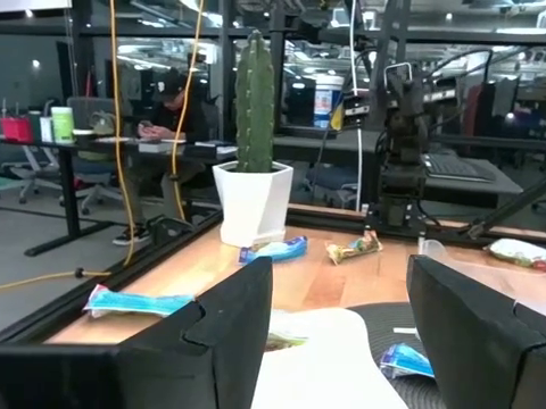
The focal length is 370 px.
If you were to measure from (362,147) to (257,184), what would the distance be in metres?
0.51

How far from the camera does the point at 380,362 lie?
0.38 meters

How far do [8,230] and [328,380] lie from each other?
147.47 inches

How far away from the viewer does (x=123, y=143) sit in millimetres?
2318

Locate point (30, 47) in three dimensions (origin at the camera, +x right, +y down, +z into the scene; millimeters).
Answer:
(-2754, -1793, 4387)

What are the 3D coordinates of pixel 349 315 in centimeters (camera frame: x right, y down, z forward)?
(6.7, 9.6, 31.2)

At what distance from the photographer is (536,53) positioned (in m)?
3.18

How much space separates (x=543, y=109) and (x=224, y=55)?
10.230 ft

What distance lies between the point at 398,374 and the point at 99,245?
10.037ft

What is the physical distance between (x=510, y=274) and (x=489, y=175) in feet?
2.00

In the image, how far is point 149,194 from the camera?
9.890ft

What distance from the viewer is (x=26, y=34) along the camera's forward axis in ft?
14.33

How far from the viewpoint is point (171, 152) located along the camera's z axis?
2.26 m

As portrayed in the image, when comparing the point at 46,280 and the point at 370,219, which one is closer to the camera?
the point at 370,219

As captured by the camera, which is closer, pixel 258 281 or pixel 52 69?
pixel 258 281

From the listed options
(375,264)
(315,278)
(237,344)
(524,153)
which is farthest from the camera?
(524,153)

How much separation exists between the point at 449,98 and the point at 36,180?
15.299ft

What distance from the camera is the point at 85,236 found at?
126.18 inches

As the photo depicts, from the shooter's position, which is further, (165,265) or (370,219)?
(370,219)

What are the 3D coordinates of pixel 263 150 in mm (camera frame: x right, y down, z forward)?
(-17, -101, 695)

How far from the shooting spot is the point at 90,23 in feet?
13.62

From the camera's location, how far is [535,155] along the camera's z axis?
333.9 centimetres

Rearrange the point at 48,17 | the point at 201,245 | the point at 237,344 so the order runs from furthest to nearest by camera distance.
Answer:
the point at 48,17 > the point at 201,245 > the point at 237,344
